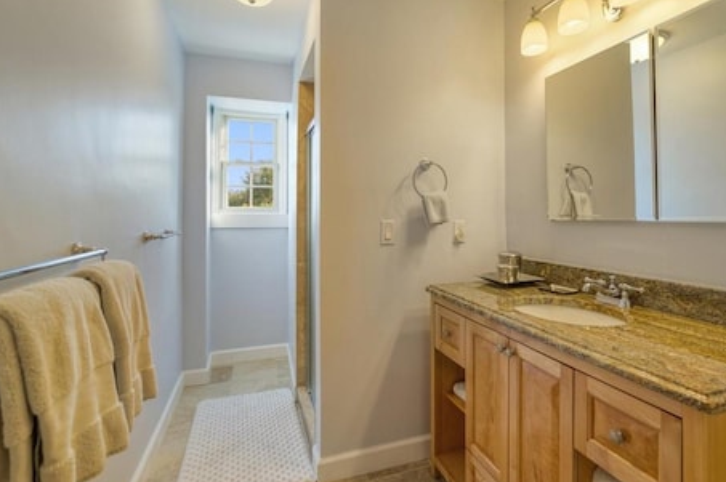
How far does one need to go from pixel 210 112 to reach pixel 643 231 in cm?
298

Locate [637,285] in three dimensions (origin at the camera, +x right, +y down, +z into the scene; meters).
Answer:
(1.02, 0.16, 1.29)

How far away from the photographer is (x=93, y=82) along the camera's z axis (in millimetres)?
1162

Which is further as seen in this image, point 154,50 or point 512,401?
point 154,50

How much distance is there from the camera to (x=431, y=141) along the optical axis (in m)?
1.82

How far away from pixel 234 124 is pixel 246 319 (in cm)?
169

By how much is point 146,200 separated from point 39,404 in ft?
4.56

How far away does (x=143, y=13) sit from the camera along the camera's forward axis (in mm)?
1671

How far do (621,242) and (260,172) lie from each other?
2737 millimetres

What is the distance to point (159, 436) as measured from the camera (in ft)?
6.78

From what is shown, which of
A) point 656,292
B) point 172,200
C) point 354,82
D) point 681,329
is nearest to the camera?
point 681,329

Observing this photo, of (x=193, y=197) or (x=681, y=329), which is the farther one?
(x=193, y=197)

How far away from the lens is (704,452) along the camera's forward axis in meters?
0.67

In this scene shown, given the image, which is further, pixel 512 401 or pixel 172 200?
pixel 172 200

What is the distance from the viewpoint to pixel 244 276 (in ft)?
10.3

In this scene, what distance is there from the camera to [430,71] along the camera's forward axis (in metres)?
1.80

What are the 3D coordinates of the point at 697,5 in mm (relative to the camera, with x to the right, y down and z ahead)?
(1082, -762, 1067)

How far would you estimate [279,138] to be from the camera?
10.5 feet

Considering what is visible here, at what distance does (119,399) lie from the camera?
88 cm

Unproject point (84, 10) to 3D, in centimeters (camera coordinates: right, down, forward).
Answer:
(-85, -71, 110)

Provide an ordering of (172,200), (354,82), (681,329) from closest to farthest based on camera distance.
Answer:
(681,329)
(354,82)
(172,200)

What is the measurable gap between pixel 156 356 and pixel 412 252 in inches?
56.4

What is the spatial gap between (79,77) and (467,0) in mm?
1806
